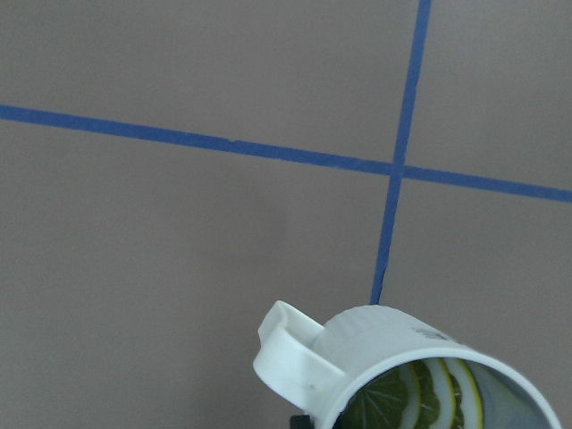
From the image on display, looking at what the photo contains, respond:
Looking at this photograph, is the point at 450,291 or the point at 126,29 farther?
the point at 450,291

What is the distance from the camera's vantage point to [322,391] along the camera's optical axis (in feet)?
0.475

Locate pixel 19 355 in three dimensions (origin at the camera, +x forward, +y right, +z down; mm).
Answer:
(312, -201, 104)

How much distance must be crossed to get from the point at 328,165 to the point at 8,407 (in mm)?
307

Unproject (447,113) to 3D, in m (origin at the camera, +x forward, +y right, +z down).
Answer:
(0.335, 0.129, -0.083)

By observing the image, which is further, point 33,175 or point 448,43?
point 448,43

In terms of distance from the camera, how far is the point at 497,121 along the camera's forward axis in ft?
1.116

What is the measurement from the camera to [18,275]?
0.307 meters

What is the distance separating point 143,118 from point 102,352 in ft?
0.594

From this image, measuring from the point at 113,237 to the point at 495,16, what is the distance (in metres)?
0.347

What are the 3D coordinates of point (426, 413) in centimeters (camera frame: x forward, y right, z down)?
(18.4, 6.2, 8.7)

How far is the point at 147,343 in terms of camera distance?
0.322 metres

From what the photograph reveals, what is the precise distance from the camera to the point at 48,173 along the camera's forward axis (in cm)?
30.3

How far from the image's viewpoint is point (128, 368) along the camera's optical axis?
0.322 m

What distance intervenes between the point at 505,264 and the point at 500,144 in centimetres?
10.2

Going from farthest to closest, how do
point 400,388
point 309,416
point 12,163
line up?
1. point 12,163
2. point 400,388
3. point 309,416

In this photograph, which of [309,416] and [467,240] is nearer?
[309,416]

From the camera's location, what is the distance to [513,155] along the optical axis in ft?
1.130

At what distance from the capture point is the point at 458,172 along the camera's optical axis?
0.341 metres

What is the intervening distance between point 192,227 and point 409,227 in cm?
17.4

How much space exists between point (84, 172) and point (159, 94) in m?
0.080

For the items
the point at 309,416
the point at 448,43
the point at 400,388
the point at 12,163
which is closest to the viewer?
the point at 309,416

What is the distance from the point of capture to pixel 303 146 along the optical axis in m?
0.323
